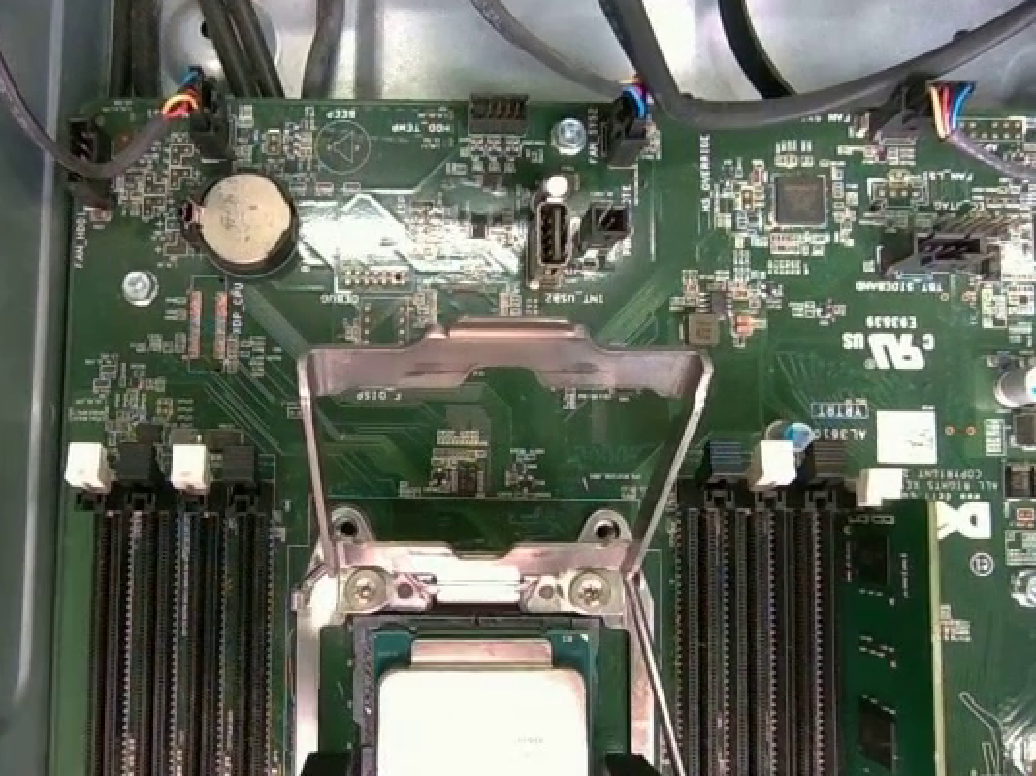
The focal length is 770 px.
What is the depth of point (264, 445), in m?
0.166
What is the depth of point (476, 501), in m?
0.166
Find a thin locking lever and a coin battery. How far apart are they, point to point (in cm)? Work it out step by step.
Thin locking lever: pixel (668, 720), depth ≈ 15.2 cm
Coin battery: pixel (243, 220), depth ≈ 16.4 cm
Difference across the image ≈ 13.5 cm
Depth difference = 16.4 - 15.2 = 1.2 cm
Distance = √(difference across the image² + depth difference²) = √(13.5² + 1.2²) = 13.6 cm
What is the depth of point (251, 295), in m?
0.169
